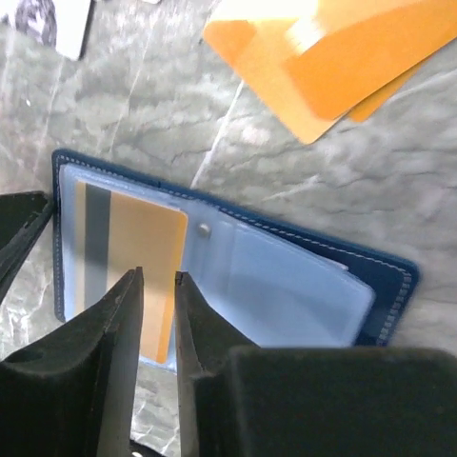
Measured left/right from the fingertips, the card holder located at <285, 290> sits five centimetres to the right.
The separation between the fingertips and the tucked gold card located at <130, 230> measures four centimetres.
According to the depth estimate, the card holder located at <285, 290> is seventeen centimetres from the camera.
